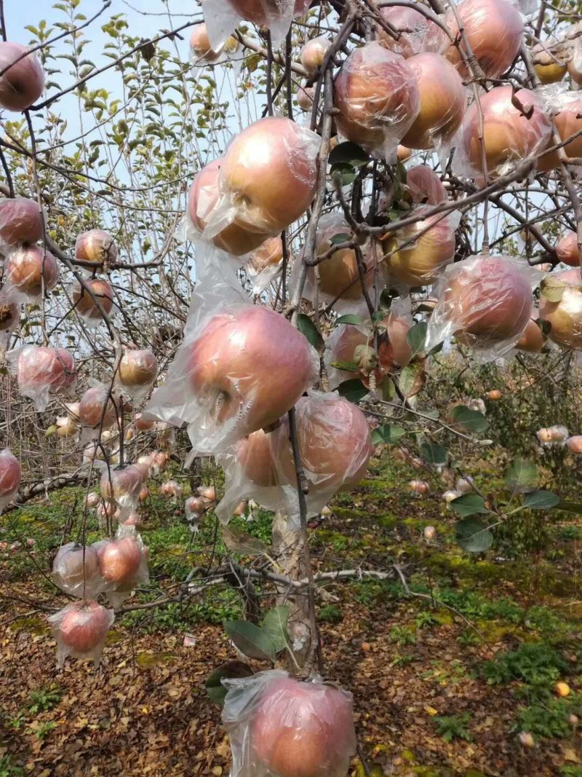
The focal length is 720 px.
> Estimate the distance from the camera to the plastic bag located at (318, 454). Report lengths in centimeters.
60.1 centimeters
> What's the distance to the white plastic wrapper located at (233, 369) from the camera position, in centimeters?
51.5 centimeters
> What distance is there between the plastic bag located at (318, 454) and the white plastic wrapper located at (233, 369), in centimeters?
12.8 centimeters
